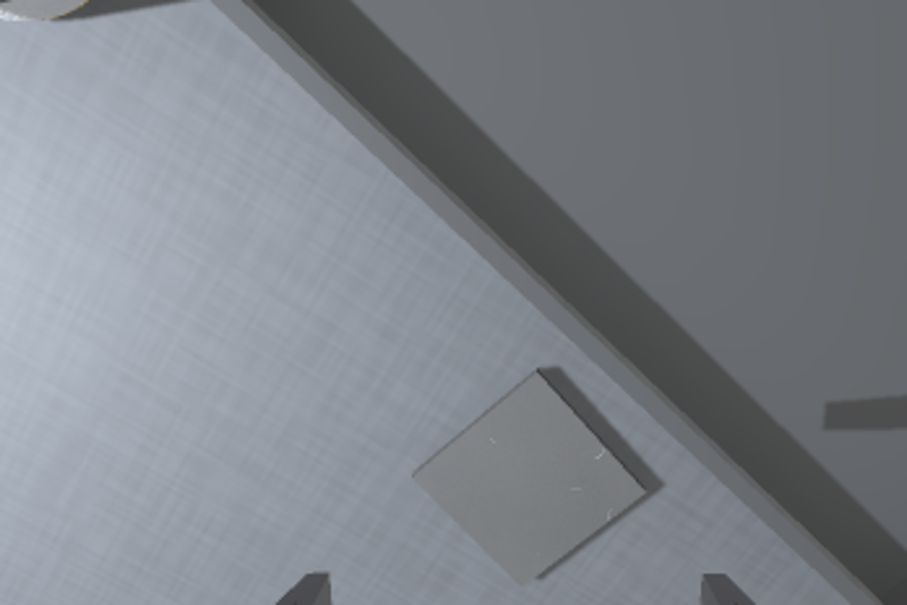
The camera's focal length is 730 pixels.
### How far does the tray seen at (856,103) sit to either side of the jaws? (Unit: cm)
Right by 8.0 centimeters.

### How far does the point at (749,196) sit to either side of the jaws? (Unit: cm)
Right by 5.7 centimeters.

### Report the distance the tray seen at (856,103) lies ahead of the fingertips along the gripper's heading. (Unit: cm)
About 7.1 centimeters.

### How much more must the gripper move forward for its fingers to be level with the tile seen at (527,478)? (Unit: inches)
About 2.9 inches.

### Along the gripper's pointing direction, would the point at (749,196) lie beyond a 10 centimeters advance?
No.

